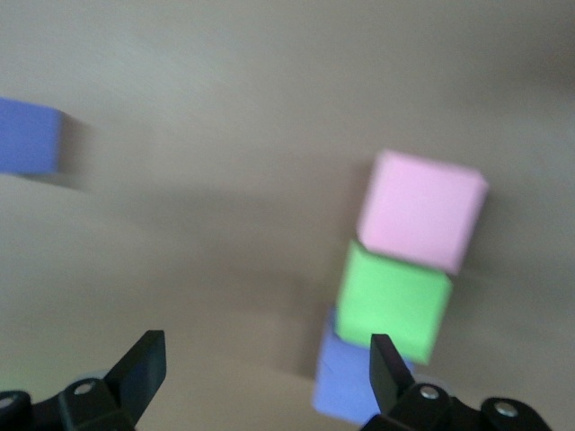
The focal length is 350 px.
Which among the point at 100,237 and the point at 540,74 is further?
the point at 100,237

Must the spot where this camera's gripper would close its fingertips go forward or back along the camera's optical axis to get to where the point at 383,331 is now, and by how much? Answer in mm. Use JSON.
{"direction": "forward", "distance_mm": 71}

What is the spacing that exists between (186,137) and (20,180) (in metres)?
0.18

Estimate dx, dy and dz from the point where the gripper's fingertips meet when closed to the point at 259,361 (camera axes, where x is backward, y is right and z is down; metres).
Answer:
(-0.153, -0.018, 0.068)

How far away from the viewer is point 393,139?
269mm

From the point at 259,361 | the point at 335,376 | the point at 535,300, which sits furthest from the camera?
the point at 259,361

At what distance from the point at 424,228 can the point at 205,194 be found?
0.590ft

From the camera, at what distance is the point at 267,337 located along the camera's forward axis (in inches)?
12.31

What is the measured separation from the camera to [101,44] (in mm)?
296

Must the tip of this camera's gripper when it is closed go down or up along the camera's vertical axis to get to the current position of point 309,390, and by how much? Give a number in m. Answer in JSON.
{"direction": "down", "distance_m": 0.092}

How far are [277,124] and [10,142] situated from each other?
211mm

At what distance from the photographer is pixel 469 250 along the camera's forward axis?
27.3 cm

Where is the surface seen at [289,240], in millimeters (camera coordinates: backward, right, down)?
(-295, -1, 18)

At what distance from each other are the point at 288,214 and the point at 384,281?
10.0 cm

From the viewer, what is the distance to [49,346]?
355mm

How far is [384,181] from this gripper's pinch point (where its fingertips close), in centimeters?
13.2

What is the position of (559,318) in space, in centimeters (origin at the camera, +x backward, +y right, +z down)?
(-26.9, 21.0, 7.7)

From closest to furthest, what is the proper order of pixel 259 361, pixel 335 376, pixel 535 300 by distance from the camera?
pixel 335 376 < pixel 535 300 < pixel 259 361

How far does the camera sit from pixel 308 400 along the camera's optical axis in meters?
0.32

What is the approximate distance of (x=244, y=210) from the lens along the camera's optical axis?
29.8cm

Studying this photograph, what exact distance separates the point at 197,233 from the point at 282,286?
89mm

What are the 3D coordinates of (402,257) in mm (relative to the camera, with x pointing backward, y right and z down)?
(-233, 75, 25)

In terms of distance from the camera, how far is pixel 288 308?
1.000ft

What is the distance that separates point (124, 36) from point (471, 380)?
0.41 m

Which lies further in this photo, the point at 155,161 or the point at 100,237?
the point at 100,237

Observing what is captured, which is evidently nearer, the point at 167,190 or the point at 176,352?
the point at 167,190

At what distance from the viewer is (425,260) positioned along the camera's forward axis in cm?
23.0
